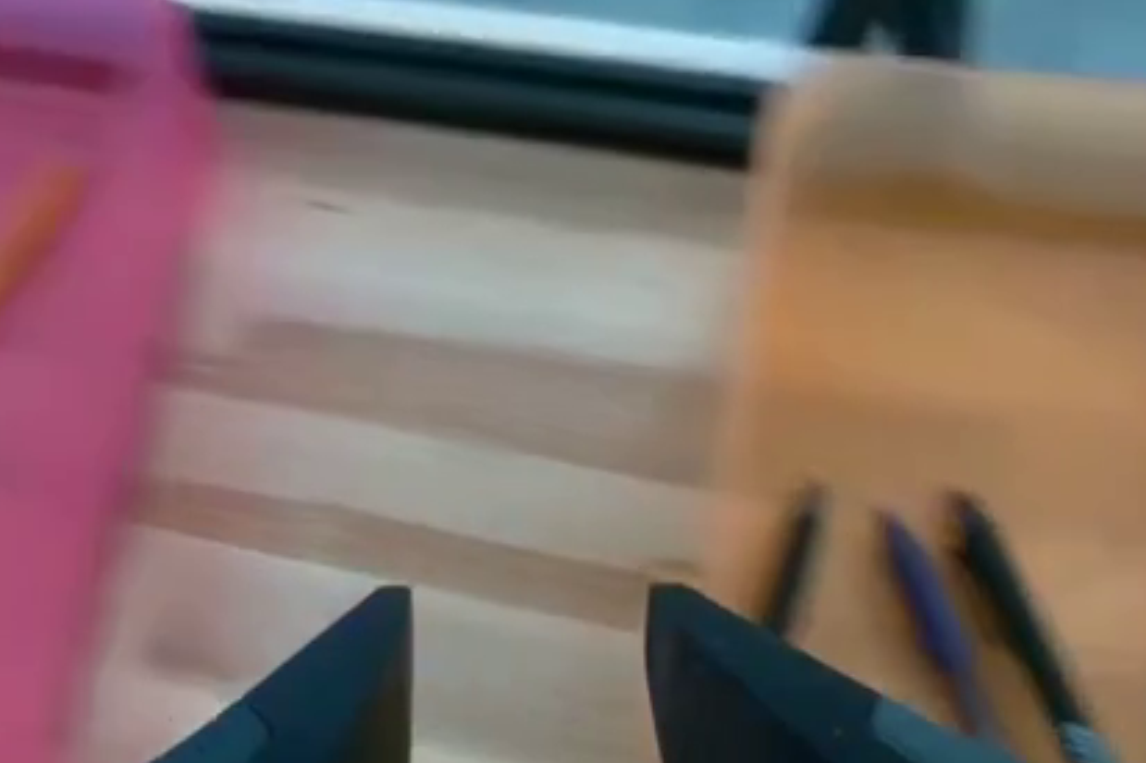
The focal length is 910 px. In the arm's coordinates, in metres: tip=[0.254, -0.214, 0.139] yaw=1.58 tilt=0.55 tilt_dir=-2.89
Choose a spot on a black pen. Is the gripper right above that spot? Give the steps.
Black pen: at (983, 553)
Going straight down, the gripper lands at: (571, 624)
Error right in the image ≈ 0.110 m
Error up in the image ≈ 0.018 m
Image right, in the arm's axes = (cos(yaw), sin(yaw)) = (cos(1.58), sin(1.58)) = (-0.009, 1.000)
Image up, in the arm's axes = (-sin(yaw), cos(yaw)) = (-1.000, -0.009)
Move = error right · image right + error up · image up = 0.110 · (-0.009, 1.000) + 0.018 · (-1.000, -0.009) = (-0.019, 0.110) m
New position = tip + move = (0.254, -0.214) + (-0.019, 0.110) = (0.235, -0.104) m
Length of the move = √((-0.019)² + 0.110²) = 0.112 m
Lined up (within 0.02 m)? 0.112 ≥ 0.02, so no
